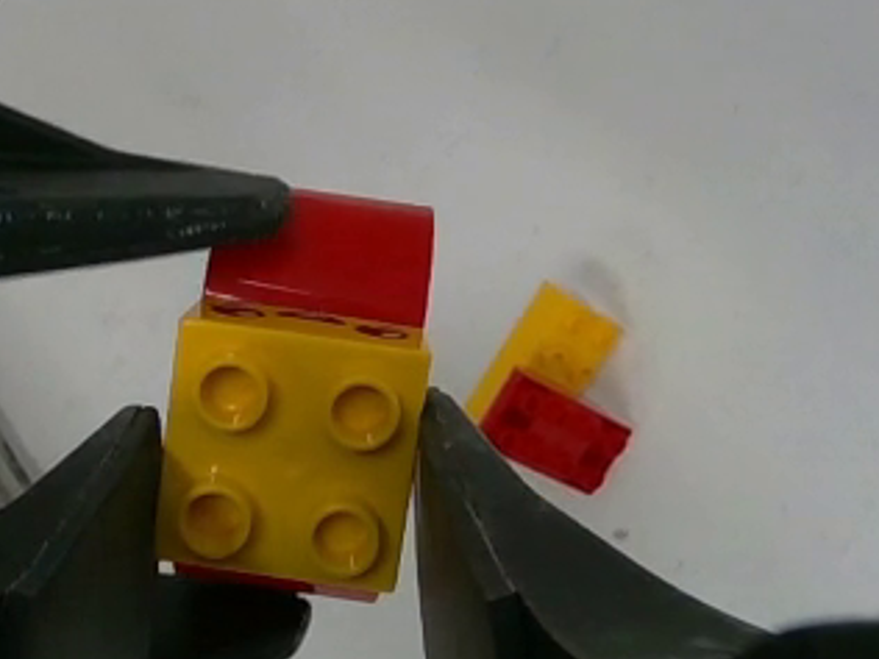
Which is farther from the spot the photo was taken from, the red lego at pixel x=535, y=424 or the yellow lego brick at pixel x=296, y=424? The red lego
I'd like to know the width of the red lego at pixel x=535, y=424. Around 3.1 centimetres
